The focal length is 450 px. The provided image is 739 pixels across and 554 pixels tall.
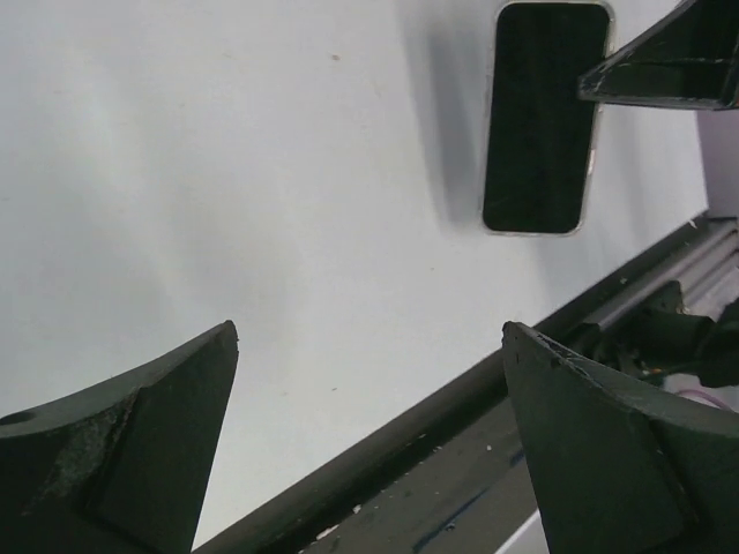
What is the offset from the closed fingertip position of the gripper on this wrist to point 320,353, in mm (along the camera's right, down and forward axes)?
(-32, 29, 141)

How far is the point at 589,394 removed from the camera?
9.0 cm

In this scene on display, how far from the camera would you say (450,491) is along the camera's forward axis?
0.353 metres

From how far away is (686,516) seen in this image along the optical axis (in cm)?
6.5

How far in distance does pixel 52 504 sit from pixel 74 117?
0.210m

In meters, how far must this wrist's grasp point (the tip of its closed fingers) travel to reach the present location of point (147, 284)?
0.144

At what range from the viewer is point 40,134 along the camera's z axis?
0.207m

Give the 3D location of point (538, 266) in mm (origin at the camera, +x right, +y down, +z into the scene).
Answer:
(150, -13, 409)

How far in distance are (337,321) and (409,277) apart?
0.215 feet

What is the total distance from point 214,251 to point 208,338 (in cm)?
13.5

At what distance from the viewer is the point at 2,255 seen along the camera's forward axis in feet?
0.658

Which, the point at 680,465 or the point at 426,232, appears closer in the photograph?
the point at 680,465

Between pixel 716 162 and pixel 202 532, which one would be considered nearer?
pixel 202 532

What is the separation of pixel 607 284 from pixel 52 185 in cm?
48.5

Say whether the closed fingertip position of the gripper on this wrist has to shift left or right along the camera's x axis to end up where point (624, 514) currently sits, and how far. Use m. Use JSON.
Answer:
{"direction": "right", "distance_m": 0.046}

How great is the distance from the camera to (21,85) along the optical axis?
0.203m

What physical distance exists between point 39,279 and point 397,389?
0.734 feet

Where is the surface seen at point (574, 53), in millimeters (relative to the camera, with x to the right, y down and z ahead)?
(127, -144, 284)

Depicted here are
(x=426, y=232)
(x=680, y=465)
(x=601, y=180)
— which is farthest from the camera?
(x=601, y=180)

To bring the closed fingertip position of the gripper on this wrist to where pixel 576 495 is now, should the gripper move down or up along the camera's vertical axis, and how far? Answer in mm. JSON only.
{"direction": "down", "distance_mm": 29}

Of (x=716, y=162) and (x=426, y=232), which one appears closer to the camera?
(x=426, y=232)

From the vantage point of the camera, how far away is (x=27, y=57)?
0.669 ft

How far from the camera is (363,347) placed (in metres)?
0.308

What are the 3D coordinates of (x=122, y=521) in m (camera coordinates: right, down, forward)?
(-0.046, 0.044, 0.082)

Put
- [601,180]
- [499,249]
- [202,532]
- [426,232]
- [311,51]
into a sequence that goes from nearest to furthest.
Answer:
[202,532], [311,51], [426,232], [499,249], [601,180]

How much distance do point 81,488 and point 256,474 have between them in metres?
0.216

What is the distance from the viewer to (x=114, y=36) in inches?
8.76
